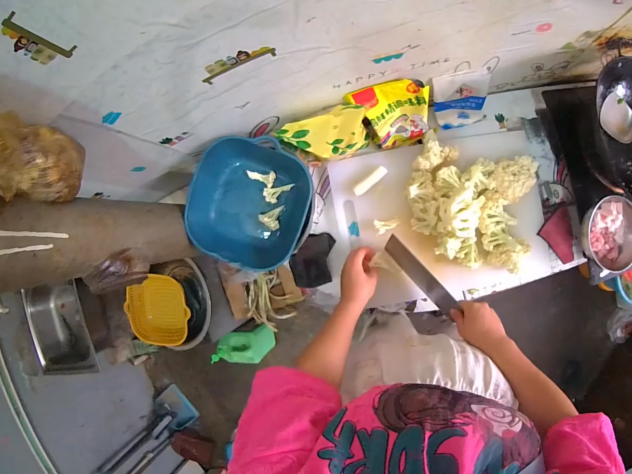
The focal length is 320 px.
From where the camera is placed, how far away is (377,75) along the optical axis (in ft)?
1.476

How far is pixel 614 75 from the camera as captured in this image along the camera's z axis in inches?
13.36

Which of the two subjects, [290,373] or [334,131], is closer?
[290,373]

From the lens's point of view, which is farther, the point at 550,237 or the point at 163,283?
the point at 163,283

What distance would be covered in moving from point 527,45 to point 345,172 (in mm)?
438

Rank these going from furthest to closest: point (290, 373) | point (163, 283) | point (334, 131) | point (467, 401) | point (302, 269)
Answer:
point (163, 283) → point (302, 269) → point (334, 131) → point (290, 373) → point (467, 401)

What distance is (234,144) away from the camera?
0.586 meters

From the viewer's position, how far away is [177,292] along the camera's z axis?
3.081 ft

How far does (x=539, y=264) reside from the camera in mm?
569

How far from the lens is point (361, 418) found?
28.4cm

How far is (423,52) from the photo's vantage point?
0.393m

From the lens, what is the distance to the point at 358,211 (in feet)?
2.149

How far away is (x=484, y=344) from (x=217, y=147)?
1.932 ft

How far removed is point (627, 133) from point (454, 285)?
0.498m

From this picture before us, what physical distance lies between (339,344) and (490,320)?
0.816 ft

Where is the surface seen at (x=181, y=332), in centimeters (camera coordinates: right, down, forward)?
(-45.8, 30.5, 96.3)

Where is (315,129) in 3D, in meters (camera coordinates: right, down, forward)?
(-0.005, -0.179, 0.516)

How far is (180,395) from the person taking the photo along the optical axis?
1469mm

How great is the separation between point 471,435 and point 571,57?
694 mm

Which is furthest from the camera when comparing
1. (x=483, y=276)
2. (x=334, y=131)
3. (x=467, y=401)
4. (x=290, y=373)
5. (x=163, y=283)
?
(x=163, y=283)

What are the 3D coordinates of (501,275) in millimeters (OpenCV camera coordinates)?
(375, 79, 574)

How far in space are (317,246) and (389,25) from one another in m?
0.453

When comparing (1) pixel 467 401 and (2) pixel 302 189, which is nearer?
(1) pixel 467 401
